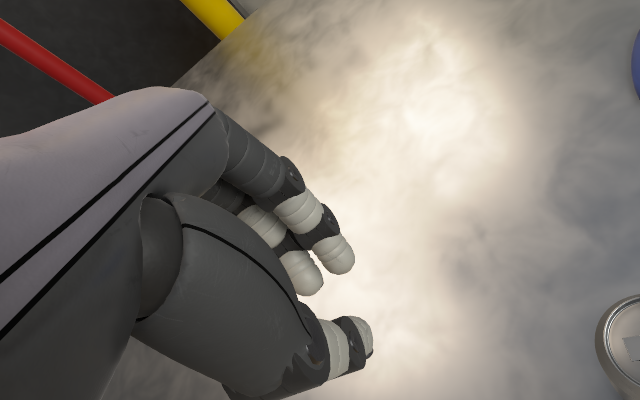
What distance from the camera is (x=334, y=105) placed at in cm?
67.4

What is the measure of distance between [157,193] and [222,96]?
843 millimetres

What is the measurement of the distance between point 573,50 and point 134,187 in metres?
0.543

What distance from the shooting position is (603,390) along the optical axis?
341mm

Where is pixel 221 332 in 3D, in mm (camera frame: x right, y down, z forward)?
(-18, 24, 81)

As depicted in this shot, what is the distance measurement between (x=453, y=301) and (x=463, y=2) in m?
0.425

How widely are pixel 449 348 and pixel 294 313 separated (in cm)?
36.8

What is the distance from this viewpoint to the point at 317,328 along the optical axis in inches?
4.33

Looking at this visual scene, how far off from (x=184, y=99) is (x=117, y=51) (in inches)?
71.54

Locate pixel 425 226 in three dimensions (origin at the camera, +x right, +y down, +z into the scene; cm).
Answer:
(11.9, 3.0, 49.2)

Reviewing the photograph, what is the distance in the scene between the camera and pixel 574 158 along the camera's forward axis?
433 millimetres

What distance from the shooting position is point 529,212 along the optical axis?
0.434 m

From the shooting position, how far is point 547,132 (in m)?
0.460

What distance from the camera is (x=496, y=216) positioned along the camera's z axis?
451 millimetres

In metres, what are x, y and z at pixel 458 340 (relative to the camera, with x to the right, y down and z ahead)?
(0.132, 0.134, 0.418)

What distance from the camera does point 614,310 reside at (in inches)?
10.85

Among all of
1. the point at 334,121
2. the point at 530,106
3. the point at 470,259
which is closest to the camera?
the point at 470,259

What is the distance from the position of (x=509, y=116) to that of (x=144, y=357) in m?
0.608

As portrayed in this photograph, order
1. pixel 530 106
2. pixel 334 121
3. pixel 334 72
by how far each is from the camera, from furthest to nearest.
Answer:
pixel 334 72, pixel 334 121, pixel 530 106

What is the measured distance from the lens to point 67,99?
69.11 inches

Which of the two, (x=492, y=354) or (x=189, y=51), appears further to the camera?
(x=189, y=51)

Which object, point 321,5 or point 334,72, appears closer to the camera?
point 334,72

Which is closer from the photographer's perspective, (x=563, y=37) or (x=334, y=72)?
(x=563, y=37)
